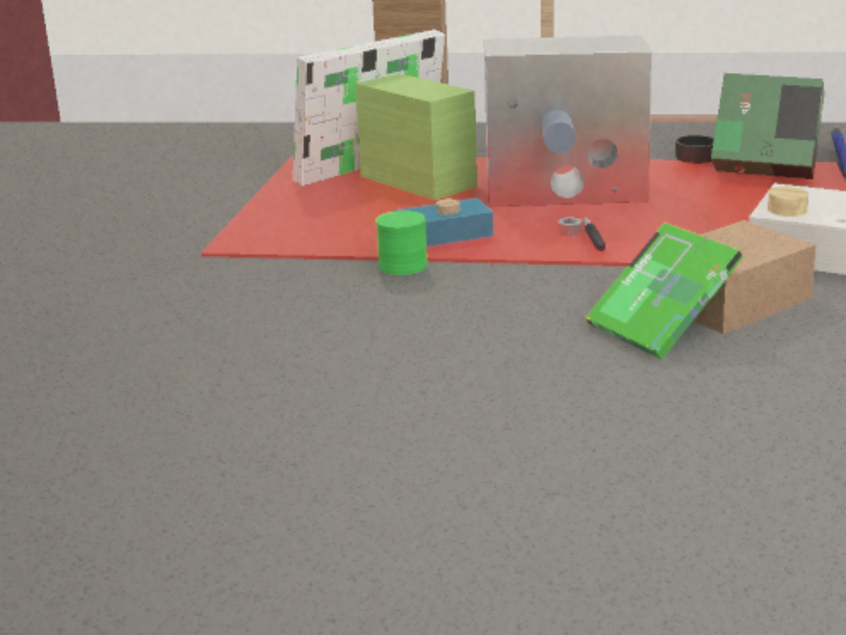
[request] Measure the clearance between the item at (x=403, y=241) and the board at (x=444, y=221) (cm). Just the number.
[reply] 1.3
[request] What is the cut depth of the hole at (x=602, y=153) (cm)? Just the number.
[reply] 2.0
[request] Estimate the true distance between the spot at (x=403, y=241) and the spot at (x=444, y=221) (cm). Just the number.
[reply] 6.2
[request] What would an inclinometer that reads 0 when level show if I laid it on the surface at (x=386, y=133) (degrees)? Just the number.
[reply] 90
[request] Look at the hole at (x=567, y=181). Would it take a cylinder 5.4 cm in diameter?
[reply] Nope.
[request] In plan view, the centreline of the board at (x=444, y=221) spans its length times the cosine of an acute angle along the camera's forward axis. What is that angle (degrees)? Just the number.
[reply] 73
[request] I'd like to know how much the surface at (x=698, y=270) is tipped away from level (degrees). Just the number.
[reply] 35
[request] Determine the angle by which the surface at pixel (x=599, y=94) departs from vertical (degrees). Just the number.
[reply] 0
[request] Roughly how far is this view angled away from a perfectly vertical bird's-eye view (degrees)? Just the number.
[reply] 66
